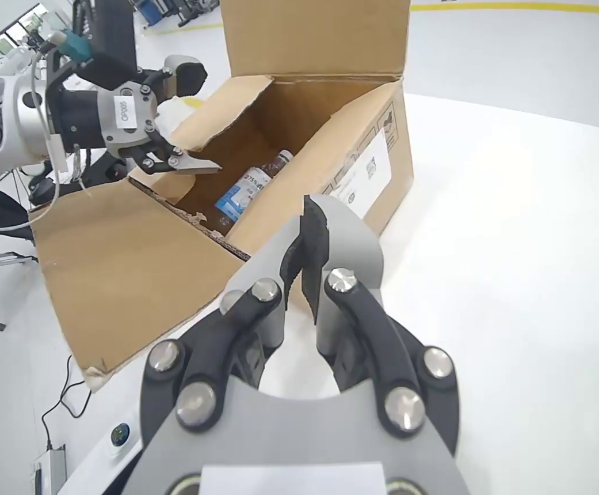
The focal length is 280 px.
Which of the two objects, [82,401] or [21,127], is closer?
[21,127]

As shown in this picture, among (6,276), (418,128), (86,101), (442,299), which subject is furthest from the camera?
(6,276)

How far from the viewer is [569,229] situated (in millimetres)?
274

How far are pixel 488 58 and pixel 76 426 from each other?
254.7 cm

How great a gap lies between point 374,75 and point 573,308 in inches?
12.12

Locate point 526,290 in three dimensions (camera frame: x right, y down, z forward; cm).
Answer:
(22.9, 4.6, 27.1)

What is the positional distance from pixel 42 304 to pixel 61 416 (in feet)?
2.56

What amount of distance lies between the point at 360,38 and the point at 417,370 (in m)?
0.32

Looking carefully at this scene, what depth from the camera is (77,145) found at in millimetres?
251

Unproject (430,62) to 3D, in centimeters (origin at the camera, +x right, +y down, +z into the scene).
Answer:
(73.4, -103.5, 141.2)

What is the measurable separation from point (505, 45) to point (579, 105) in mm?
577

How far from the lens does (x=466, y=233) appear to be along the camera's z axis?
0.32 meters

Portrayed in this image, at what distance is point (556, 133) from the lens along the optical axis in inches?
12.82

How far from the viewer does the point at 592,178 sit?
0.934 feet

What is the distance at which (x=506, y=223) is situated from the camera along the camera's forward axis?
0.31 metres

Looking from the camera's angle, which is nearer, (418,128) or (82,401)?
(418,128)

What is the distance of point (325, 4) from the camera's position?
0.895 ft

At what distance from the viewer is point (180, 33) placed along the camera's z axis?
3.87 metres

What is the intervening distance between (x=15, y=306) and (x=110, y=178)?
1.00m

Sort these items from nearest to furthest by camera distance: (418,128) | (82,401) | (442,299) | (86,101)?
(86,101)
(442,299)
(418,128)
(82,401)

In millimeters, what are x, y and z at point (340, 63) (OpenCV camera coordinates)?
(45, -214, 300)

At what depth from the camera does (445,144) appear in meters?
0.39

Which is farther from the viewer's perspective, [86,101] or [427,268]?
[427,268]
